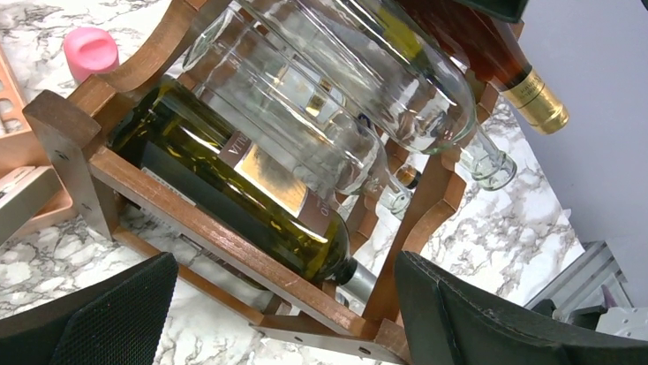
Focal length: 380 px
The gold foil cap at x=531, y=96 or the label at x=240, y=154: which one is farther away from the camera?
the gold foil cap

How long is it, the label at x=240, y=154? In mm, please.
roughly 100mm

